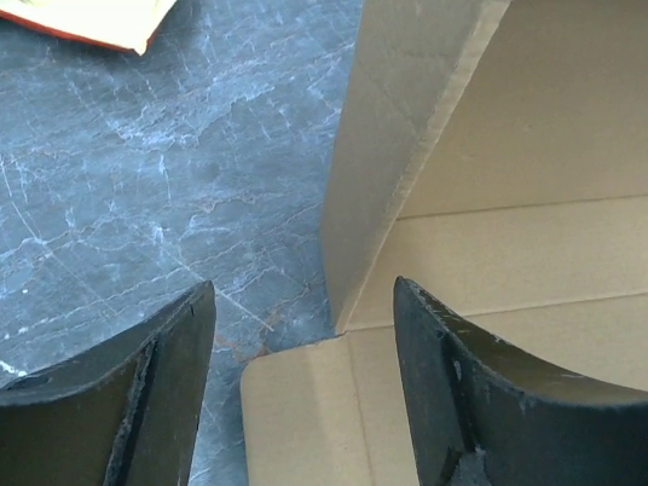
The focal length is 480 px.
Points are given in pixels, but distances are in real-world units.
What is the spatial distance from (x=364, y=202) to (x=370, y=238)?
13mm

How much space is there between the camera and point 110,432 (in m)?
0.07

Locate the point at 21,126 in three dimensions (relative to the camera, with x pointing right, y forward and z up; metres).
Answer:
(-0.171, 0.259, 0.066)

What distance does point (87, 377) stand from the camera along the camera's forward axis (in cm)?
7.6

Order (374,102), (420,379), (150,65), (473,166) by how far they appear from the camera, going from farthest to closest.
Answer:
(150,65), (473,166), (374,102), (420,379)

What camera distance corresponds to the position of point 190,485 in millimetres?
202

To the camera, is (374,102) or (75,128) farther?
(75,128)

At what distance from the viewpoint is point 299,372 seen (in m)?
0.23

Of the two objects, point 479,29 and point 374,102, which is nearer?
point 479,29

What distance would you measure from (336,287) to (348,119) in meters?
0.08

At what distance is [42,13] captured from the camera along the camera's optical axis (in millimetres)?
251

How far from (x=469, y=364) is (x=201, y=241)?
18.5 centimetres

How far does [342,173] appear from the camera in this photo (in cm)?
19.1

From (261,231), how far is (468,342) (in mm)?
170

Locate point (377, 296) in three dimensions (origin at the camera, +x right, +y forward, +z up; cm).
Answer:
(2.8, 24.7, -2.8)

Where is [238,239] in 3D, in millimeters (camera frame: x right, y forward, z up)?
(-45, 250, 2)

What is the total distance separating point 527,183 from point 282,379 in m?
0.16

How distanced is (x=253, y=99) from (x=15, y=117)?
0.14m

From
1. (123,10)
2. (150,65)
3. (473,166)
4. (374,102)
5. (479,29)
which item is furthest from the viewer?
(150,65)

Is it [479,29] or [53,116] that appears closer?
[479,29]

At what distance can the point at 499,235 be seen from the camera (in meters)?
0.27

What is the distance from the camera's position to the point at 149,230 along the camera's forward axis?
0.805ft

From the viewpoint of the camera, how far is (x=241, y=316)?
0.768 ft
